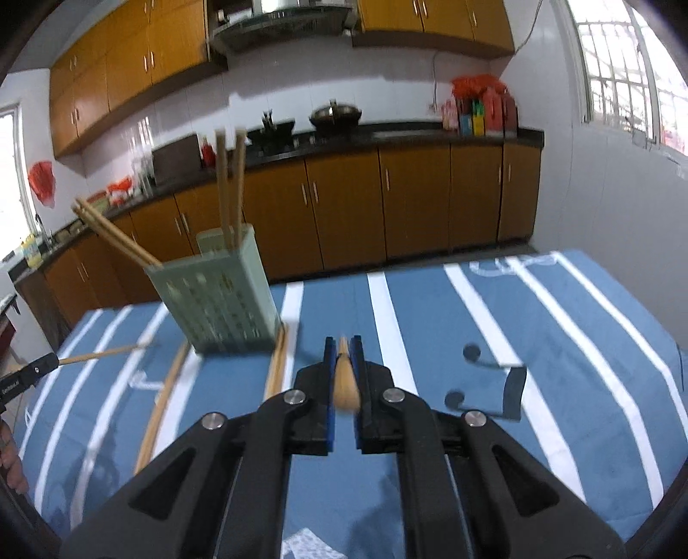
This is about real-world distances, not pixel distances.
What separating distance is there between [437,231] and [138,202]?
183.3 centimetres

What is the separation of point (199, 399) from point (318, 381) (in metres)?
0.258

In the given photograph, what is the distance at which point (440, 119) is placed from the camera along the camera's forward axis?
1.619 meters

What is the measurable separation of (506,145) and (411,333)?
5.137ft

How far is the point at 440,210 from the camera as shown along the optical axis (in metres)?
1.437

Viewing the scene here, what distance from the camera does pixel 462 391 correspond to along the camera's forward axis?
0.762ft

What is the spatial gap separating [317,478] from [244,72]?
207.5cm

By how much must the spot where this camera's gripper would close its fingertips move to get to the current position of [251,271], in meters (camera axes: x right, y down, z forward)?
(-0.094, -0.045, 0.131)

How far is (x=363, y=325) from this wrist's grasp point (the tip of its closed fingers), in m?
0.210

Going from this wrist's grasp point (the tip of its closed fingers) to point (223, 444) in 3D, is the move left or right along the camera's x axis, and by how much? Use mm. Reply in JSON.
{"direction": "left", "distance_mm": 32}

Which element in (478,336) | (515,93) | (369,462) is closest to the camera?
(369,462)

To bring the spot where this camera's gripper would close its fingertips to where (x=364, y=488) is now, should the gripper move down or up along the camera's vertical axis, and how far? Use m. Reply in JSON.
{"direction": "down", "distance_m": 0.133}

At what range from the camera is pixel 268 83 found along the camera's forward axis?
4.559 feet

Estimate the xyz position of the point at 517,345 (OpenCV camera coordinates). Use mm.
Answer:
(214, 80, 264)

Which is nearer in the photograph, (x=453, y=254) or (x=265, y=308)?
(x=265, y=308)

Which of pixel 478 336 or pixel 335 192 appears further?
pixel 335 192

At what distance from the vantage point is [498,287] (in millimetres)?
362

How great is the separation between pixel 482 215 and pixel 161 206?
76.25 inches

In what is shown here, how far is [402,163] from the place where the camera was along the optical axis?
1.274 meters

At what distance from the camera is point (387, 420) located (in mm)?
67

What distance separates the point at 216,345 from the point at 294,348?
104 millimetres

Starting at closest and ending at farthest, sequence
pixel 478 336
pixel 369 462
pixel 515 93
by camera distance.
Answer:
pixel 369 462 < pixel 478 336 < pixel 515 93

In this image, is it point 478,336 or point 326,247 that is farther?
point 326,247

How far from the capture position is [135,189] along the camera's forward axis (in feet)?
4.978

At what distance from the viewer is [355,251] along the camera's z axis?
1531mm

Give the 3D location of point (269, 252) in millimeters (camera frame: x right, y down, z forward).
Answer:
(-418, -162, 1468)

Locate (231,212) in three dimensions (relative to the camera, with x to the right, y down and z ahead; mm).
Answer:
(-92, -56, 200)
